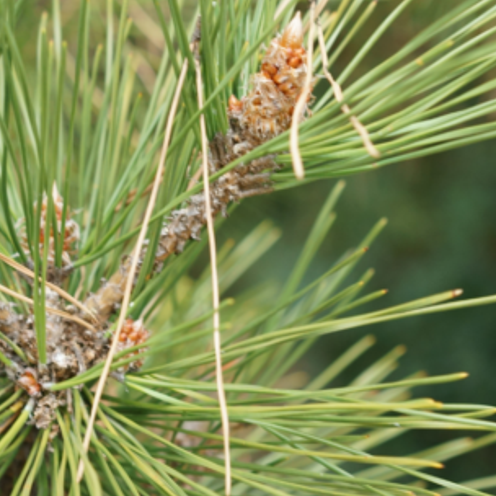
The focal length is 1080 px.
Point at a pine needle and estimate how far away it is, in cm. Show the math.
Pixel: (214, 286)
Edge pixels: (194, 57), (227, 495)
Size in the image = √((227 - 194)² + (495 - 57)²) = 439 px
True size ≈ 7.6 cm
Depth = focal length × true size / size in the image = 1080 × 7.6 / 439 = 18.7 cm
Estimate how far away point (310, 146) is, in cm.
22.1
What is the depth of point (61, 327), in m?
0.227
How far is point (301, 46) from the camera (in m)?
0.218
